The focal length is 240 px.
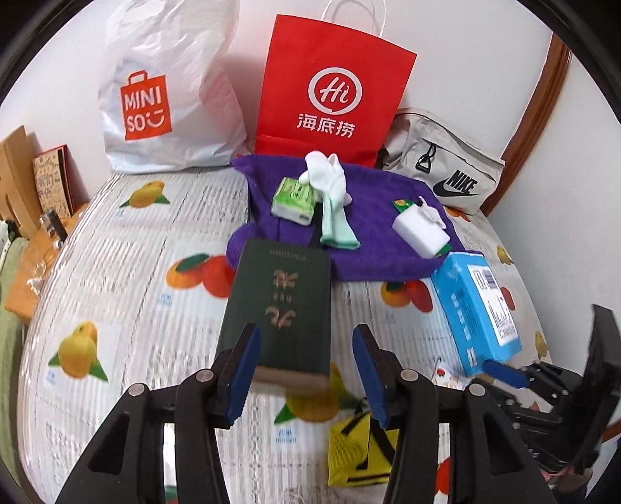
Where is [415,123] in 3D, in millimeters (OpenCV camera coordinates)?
(206, -278, 358)

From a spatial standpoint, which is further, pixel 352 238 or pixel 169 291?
pixel 352 238

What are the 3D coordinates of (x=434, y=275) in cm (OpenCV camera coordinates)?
(18.0, 0.9, 30.1)

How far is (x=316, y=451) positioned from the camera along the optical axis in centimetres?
16.0

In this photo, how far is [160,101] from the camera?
0.672ft

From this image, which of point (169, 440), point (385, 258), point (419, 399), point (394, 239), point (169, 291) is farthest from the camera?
point (394, 239)

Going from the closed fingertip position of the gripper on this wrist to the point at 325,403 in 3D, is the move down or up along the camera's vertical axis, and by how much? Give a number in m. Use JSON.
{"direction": "down", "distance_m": 0.085}

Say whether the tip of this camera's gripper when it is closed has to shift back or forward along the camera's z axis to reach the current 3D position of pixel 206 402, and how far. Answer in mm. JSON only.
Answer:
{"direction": "back", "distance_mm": 66}

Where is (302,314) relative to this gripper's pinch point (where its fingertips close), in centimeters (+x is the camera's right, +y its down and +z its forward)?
(-0.3, -0.2, 3.9)

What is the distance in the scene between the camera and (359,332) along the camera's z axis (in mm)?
108

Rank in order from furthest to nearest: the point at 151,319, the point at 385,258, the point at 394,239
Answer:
the point at 394,239, the point at 385,258, the point at 151,319

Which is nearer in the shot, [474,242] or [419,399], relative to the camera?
[419,399]

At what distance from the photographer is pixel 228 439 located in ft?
0.495

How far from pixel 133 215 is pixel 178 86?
183 mm

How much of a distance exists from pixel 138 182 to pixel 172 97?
0.515ft

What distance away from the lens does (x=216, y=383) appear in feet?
0.239

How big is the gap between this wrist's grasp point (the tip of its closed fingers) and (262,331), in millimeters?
39

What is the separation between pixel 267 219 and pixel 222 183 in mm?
112

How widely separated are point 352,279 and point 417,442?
22.4cm

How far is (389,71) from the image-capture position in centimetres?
26.3

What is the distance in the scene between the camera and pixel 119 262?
0.215m

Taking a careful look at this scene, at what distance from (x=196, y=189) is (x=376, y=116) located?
12.39 inches

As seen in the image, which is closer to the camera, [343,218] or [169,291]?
[169,291]

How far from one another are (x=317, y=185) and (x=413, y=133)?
0.896 ft

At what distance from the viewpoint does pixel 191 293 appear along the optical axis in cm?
22.1

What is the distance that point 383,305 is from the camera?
0.268 metres

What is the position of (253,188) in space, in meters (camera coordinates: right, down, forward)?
(-0.067, -0.102, 0.285)
